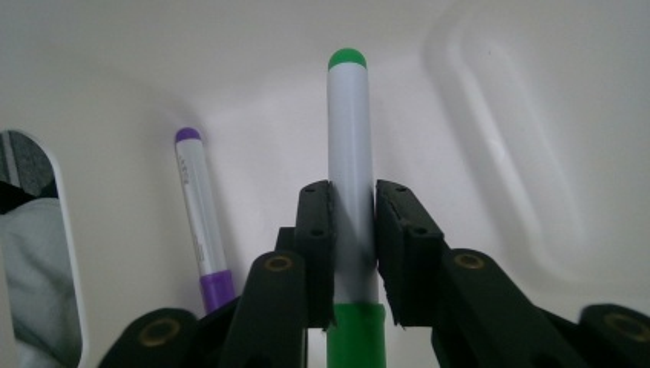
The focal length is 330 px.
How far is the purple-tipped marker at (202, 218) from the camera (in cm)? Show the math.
Physical size ≈ 1.4 cm
Edges: (190, 221), (216, 216)
Size in pixels = √((216 - 190)² + (221 - 216)²) = 26 px
Depth = focal length × physical size / size in pixels = 330 × 1.4 / 26 = 17.8 cm
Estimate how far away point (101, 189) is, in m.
0.142
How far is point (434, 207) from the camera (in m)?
0.199
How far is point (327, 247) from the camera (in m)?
0.076
